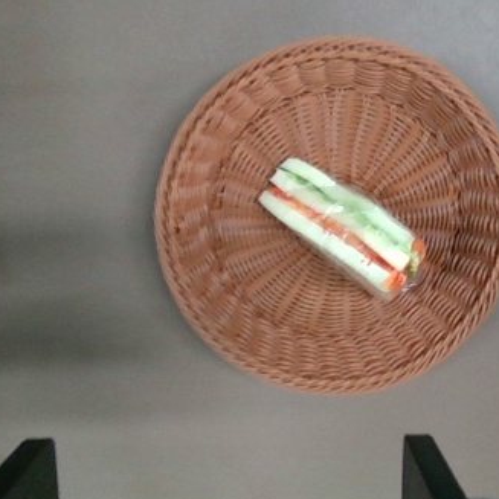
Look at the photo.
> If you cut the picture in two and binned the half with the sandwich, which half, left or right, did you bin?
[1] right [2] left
[1]
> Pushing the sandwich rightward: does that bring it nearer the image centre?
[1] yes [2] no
[2]
